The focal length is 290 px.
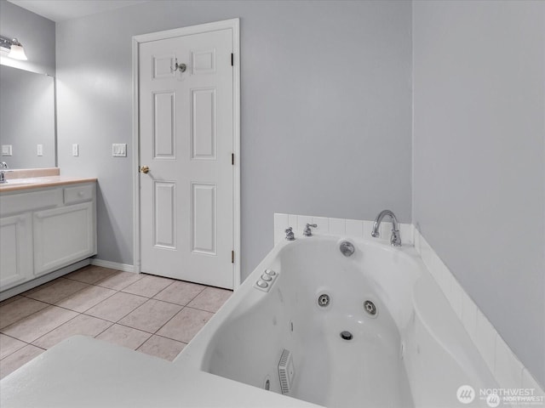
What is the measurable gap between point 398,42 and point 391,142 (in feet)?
1.96

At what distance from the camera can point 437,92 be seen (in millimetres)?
1225

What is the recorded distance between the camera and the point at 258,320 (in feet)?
3.36

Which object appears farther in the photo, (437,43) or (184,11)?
(184,11)

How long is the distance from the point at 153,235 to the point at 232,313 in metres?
1.86

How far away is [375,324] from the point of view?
5.01 feet

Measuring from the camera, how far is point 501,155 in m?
0.67

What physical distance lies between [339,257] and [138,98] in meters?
2.13

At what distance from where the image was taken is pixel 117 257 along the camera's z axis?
2.71 meters

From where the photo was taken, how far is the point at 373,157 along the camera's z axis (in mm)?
1856

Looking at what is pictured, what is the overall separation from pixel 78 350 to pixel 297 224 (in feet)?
5.11

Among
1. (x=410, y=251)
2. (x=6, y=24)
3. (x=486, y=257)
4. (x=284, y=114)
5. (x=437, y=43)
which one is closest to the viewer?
(x=486, y=257)

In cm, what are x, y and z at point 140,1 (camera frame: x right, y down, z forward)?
(-110, -170, 239)

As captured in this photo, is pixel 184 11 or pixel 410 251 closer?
pixel 410 251

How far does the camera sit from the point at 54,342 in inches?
64.9

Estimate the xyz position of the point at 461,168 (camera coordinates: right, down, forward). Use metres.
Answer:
(0.62, -0.12, 0.94)

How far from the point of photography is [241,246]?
2232 mm

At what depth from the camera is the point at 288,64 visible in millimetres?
1987

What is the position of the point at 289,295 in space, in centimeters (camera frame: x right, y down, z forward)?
(9, 47, 148)

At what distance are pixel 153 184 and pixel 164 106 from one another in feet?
2.20

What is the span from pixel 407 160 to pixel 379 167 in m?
0.17

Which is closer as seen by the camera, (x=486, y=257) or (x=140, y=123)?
(x=486, y=257)

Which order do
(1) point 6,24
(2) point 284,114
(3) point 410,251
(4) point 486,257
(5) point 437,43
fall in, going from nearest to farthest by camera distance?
(4) point 486,257 < (5) point 437,43 < (3) point 410,251 < (2) point 284,114 < (1) point 6,24
